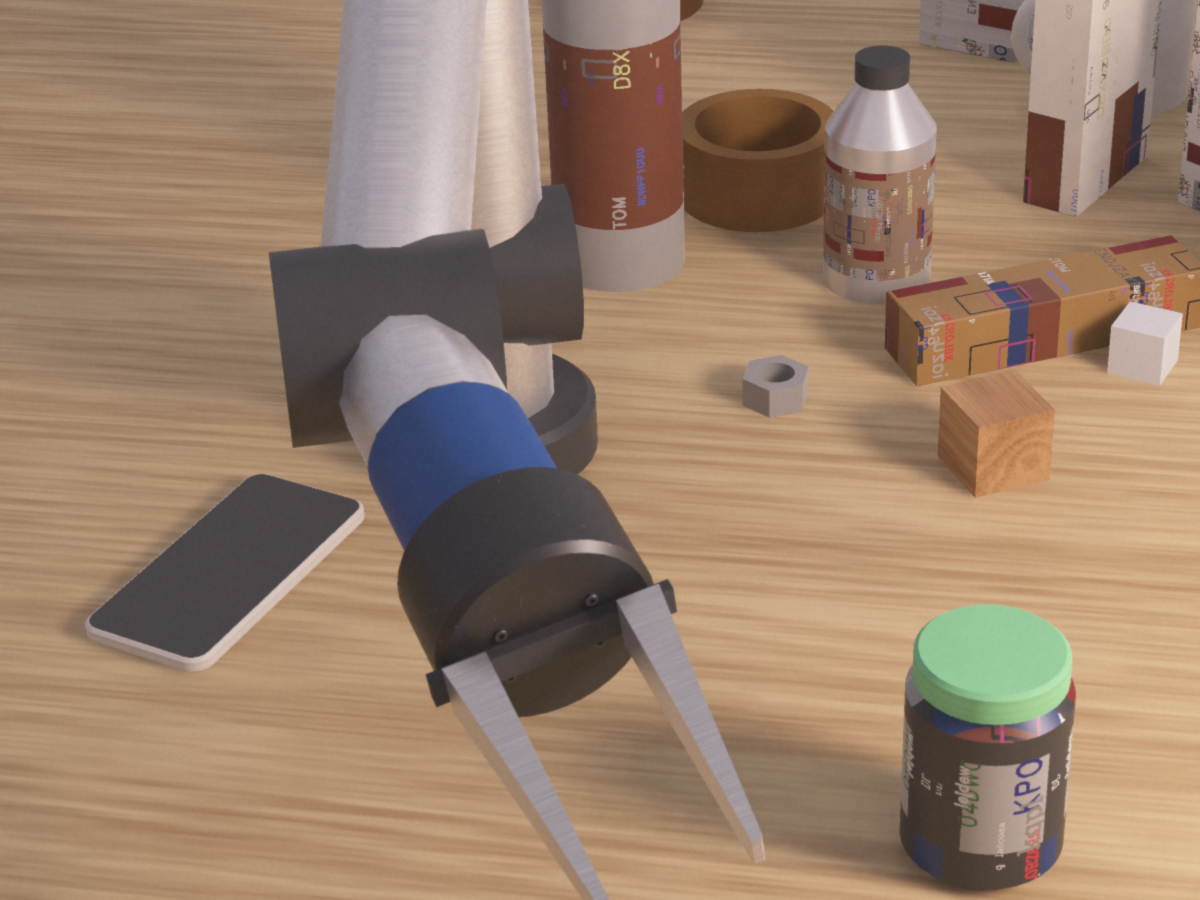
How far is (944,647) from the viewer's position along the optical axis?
97.8 centimetres

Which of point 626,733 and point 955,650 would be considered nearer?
point 955,650

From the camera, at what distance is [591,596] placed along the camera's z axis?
865 mm

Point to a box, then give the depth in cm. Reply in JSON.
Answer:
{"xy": [1035, 309], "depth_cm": 133.1}

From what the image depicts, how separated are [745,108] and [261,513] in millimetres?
460

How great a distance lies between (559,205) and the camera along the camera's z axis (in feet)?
3.980

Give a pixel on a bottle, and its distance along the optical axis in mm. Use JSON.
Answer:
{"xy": [878, 182], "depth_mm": 1367}

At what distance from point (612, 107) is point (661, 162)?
48mm

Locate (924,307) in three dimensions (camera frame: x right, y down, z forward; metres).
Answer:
(0.173, -0.076, 1.330)

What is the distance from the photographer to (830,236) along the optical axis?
1.405 m

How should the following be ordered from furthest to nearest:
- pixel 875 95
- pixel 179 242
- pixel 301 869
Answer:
pixel 179 242, pixel 875 95, pixel 301 869

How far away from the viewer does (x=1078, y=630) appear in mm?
1151

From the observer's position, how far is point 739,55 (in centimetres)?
169.8

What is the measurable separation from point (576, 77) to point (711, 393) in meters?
0.190

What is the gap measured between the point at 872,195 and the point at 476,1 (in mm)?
390

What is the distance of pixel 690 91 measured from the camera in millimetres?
1653

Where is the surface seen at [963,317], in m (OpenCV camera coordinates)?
(0.192, -0.070, 1.320)

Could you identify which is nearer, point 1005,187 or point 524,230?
point 524,230

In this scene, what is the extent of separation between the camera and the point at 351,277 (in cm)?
96.4
